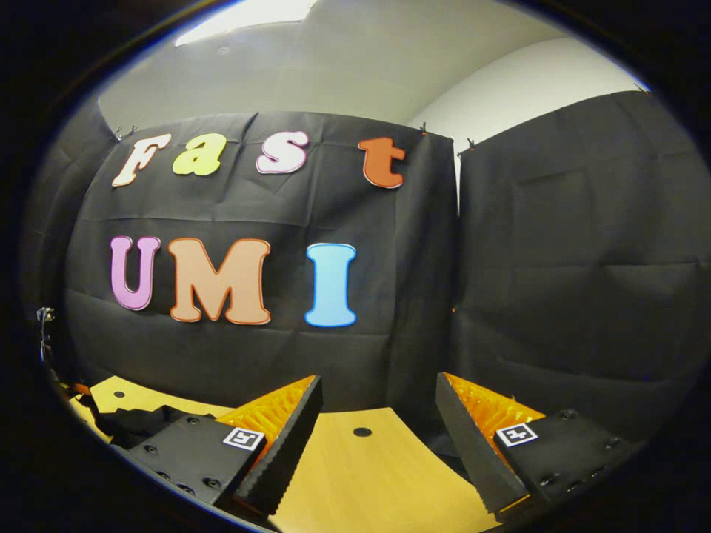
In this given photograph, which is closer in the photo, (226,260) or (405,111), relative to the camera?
(226,260)

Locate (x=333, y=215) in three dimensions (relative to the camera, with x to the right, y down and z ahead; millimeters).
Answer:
(-85, -225, 929)

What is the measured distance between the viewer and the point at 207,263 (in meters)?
0.724

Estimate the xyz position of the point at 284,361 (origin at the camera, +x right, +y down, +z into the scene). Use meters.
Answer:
(-0.249, 0.363, 0.758)

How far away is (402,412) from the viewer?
86.8 centimetres

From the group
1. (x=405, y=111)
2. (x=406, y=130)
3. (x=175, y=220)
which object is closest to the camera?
(x=175, y=220)

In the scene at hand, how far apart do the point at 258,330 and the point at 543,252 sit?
1.076m

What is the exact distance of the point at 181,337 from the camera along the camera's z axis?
645 millimetres

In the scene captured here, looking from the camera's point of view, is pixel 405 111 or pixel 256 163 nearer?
pixel 256 163

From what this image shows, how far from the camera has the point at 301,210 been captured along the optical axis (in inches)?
34.69

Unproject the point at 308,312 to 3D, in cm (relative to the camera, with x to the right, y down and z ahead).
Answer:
(-16.4, 17.6, 82.7)

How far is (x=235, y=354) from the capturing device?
2.313 ft

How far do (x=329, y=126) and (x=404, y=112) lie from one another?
2.166m

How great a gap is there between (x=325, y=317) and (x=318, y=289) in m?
0.116

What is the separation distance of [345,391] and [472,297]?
70.2 cm

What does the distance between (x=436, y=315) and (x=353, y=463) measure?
76.5 cm

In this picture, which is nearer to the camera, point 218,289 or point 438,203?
point 218,289

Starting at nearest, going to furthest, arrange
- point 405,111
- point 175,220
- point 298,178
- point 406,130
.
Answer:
point 175,220 < point 298,178 < point 406,130 < point 405,111

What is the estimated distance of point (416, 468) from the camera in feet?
1.253

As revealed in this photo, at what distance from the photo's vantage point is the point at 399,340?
932 mm

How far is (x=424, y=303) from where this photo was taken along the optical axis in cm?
99.4

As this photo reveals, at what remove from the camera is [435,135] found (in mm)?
1197

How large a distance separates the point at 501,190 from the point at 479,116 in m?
1.023
